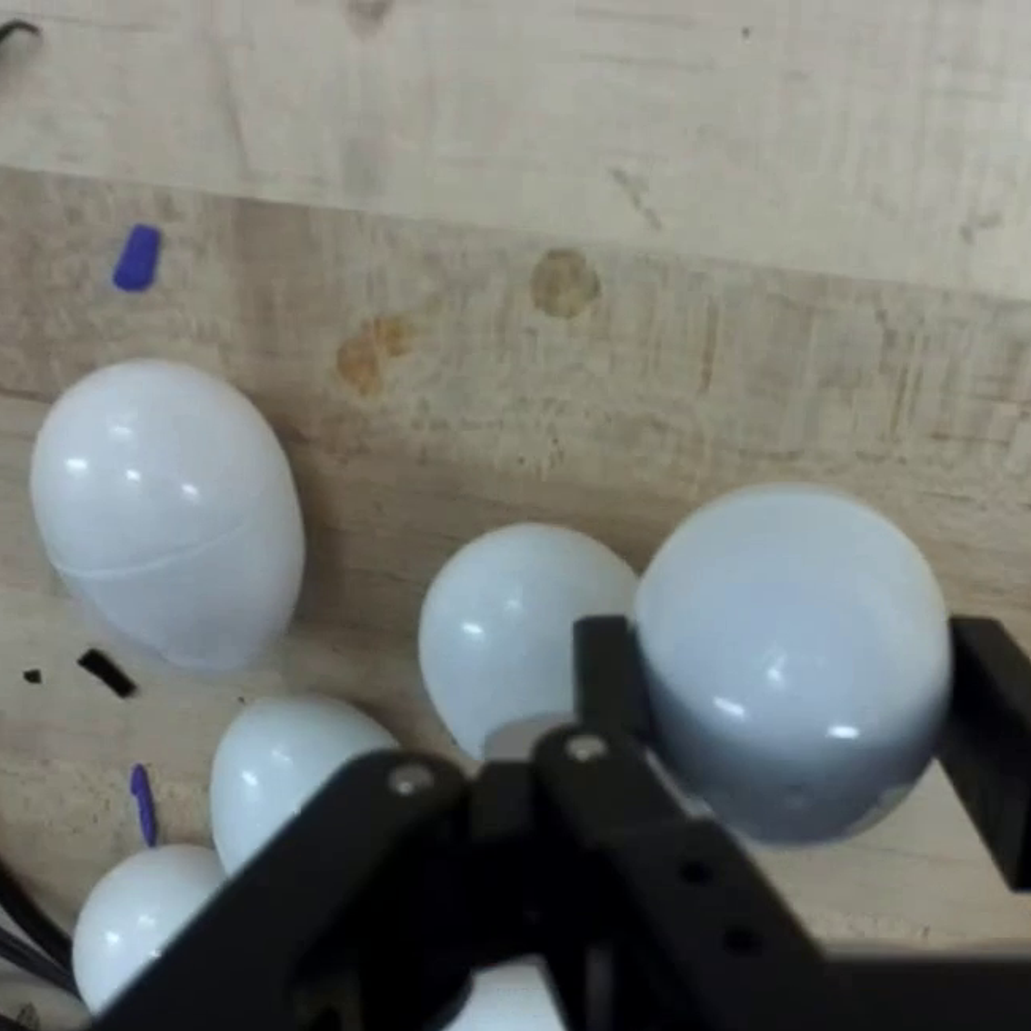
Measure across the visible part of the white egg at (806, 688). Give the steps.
Physical span: about 4.8 cm
Edge pixels: (761, 486), (840, 839)
Span in pixels = sqrt((840 - 761)^2 + (839 - 486)^2) = 362 px
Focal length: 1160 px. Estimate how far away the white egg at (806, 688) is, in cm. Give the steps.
Distance = focal length * physical span / span in pixels = 1160 * 4.8 / 362 = 15.4 cm
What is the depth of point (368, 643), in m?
0.253
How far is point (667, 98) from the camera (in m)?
0.193
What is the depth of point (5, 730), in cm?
28.4
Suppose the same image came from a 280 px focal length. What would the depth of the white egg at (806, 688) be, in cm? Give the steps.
Distance = focal length * physical span / span in pixels = 280 * 4.8 / 362 = 3.7 cm
